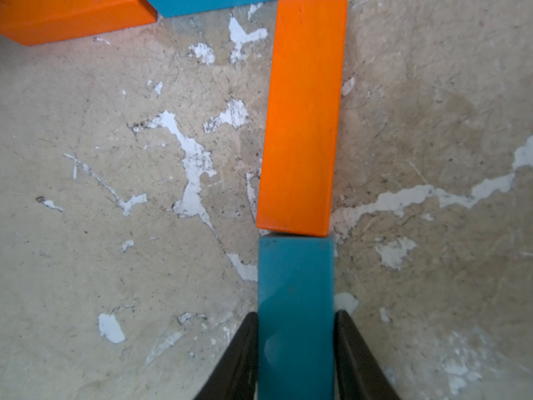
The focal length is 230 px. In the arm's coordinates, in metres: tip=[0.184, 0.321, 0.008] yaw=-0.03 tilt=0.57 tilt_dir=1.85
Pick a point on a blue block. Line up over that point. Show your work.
Blue block: at (295, 260)
Spot straight below the gripper: (296, 325)
Gap right in the image: about 0.001 m
Gap up in the image: about 0.027 m
Image right, in the arm's axes = (cos(yaw), sin(yaw)) = (cos(-0.03), sin(-0.03)) = (1.000, -0.030)
Image up, in the arm's axes = (-sin(yaw), cos(yaw)) = (0.030, 1.000)
Move = gap right * image right + gap up * image up = 0.001 * (1.000, -0.030) + 0.027 * (0.030, 1.000) = (0.002, 0.027) m
New position = tip + move = (0.184, 0.321) + (0.002, 0.027) = (0.186, 0.348) m
Distance to move = sqrt(0.002^2 + 0.027^2) = 0.027 m
Already lined up (within 0.02 m)? 0.027 >= 0.02, so no
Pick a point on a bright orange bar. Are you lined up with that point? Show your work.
Bright orange bar: at (36, 15)
Spot straight below the gripper: (296, 325)
Gap right in the image: about -0.135 m
Gap up in the image: about 0.137 m
Image right, in the arm's axes = (cos(yaw), sin(yaw)) = (cos(-0.03), sin(-0.03)) = (1.000, -0.030)
Image up, in the arm's axes = (-sin(yaw), cos(yaw)) = (0.030, 1.000)
Move = gap right * image right + gap up * image up = -0.135 * (1.000, -0.030) + 0.137 * (0.030, 1.000) = (-0.131, 0.141) m
New position = tip + move = (0.184, 0.321) + (-0.131, 0.141) = (0.053, 0.462) m
Distance to move = sqrt((-0.131)^2 + 0.141^2) = 0.192 m
Lined up (within 0.02 m)? 0.192 >= 0.02, so no
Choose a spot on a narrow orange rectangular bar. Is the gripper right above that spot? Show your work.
Narrow orange rectangular bar: at (309, 33)
Spot straight below the gripper: (296, 325)
Gap right in the image: about 0.006 m
Gap up in the image: about 0.110 m
Image right, in the arm's axes = (cos(yaw), sin(yaw)) = (cos(-0.03), sin(-0.03)) = (1.000, -0.030)
Image up, in the arm's axes = (-sin(yaw), cos(yaw)) = (0.030, 1.000)
Move = gap right * image right + gap up * image up = 0.006 * (1.000, -0.030) + 0.110 * (0.030, 1.000) = (0.009, 0.110) m
New position = tip + move = (0.184, 0.321) + (0.009, 0.110) = (0.193, 0.431) m
Distance to move = sqrt(0.009^2 + 0.110^2) = 0.110 m
Lined up (within 0.02 m)? 0.110 >= 0.02, so no
